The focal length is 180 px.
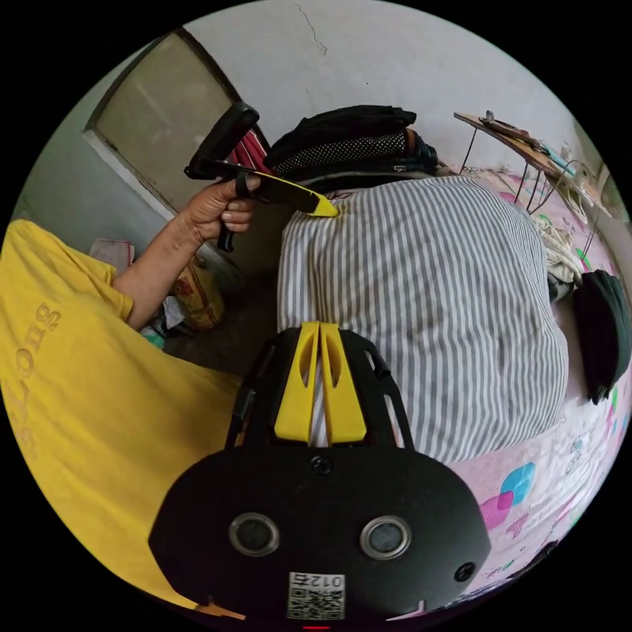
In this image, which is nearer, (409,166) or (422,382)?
(422,382)

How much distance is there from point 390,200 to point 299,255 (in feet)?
0.479

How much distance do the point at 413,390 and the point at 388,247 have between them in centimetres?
14.9

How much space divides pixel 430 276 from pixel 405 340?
7.2 cm

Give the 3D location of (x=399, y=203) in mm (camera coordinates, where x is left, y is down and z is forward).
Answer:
(-111, -155, 200)

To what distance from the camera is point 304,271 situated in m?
0.227

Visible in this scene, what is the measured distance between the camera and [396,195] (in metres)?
0.206

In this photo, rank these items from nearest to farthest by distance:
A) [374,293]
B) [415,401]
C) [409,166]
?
[415,401] → [374,293] → [409,166]

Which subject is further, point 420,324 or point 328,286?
point 328,286

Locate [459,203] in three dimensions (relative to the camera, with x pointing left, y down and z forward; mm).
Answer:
(-197, -160, 175)

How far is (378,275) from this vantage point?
0.183 m

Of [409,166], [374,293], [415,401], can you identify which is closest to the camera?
[415,401]

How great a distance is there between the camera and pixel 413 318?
0.516 ft

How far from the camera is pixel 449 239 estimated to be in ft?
0.544

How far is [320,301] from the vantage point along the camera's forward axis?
0.666ft

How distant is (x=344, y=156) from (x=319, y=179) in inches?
5.36

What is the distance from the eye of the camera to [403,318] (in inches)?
6.34

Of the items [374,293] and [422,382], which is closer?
[422,382]

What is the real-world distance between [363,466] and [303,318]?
169mm

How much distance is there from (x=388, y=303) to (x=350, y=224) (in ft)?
0.385

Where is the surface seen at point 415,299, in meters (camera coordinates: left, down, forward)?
(-0.097, -0.021, 0.162)

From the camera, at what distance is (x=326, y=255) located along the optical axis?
21.3 centimetres

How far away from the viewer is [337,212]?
0.750 ft
